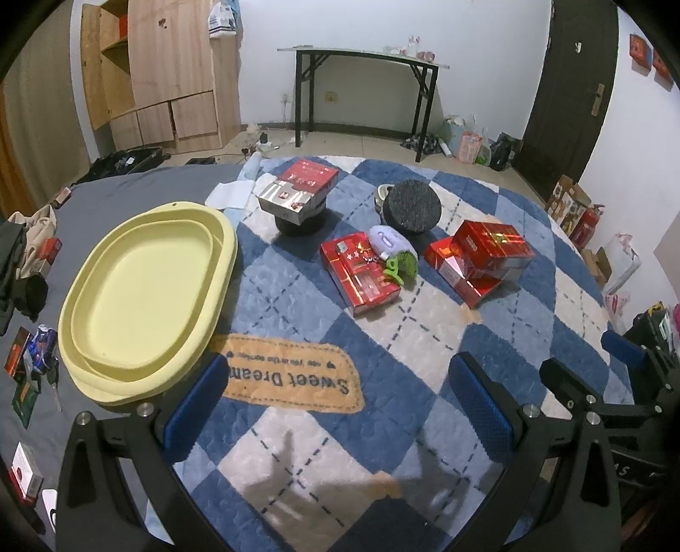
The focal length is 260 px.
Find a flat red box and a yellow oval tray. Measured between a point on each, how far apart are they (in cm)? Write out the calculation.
Flat red box: pixel (359, 271), depth ≈ 27.6 cm
Yellow oval tray: pixel (140, 289), depth ≈ 27.3 cm
Difference in the image plane ≈ 28.2 cm
Depth difference = 27.6 − 27.3 = 0.3 cm
Total distance = √(difference in the image plane² + depth difference²) = √(28.2² + 0.3²) = 28.2 cm
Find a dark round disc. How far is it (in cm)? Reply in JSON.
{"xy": [410, 206], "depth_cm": 29.1}
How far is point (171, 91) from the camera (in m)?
1.192
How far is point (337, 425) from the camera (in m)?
0.202
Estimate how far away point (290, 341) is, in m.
0.250
